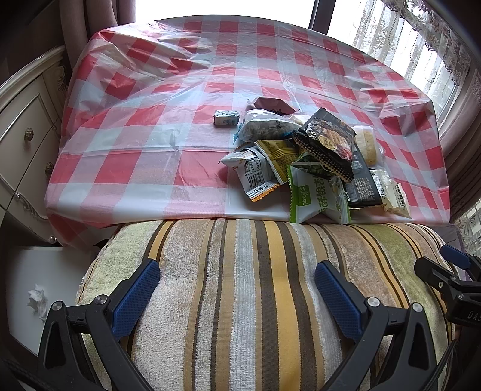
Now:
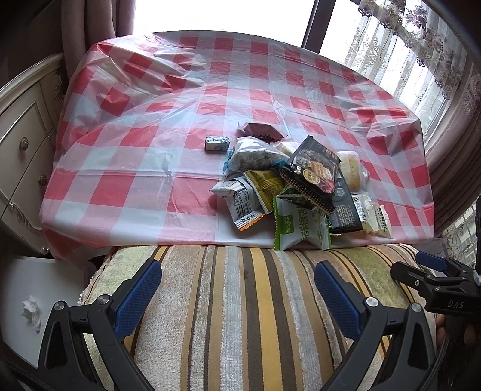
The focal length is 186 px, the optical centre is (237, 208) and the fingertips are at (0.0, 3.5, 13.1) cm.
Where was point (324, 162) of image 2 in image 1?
[339, 131]
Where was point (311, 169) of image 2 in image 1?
[327, 136]
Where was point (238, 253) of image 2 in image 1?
[251, 225]
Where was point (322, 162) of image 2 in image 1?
[337, 131]
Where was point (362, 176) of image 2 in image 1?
[378, 152]
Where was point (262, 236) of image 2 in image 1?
[277, 209]
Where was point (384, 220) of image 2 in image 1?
[402, 198]
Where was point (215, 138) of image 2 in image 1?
[224, 112]
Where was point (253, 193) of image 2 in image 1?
[266, 163]
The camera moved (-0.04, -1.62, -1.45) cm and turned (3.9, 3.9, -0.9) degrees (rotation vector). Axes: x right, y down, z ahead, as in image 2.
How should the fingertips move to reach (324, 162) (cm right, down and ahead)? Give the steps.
Match in image 1: (339, 131)
Lens distortion: too large to triangulate
Estimated depth: about 19.3 cm
Right of the camera: about 10.0 cm
Down from the camera: about -5.3 cm
Offset = (right, down, depth) - fingertips = (10.0, -5.3, 19.3) - (0.0, 3.5, 13.1) = (10.0, -8.8, 6.2) cm
Between the fingers? no
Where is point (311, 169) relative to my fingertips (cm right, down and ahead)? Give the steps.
Match in image 1: (327, 136)
Lens distortion: too large to triangulate
Estimated depth: about 17.2 cm
Right of the camera: about 7.4 cm
Down from the camera: about -3.9 cm
Offset = (right, down, depth) - fingertips = (7.4, -3.9, 17.2) - (0.0, 3.5, 13.1) = (7.4, -7.4, 4.1) cm
Between the fingers? no
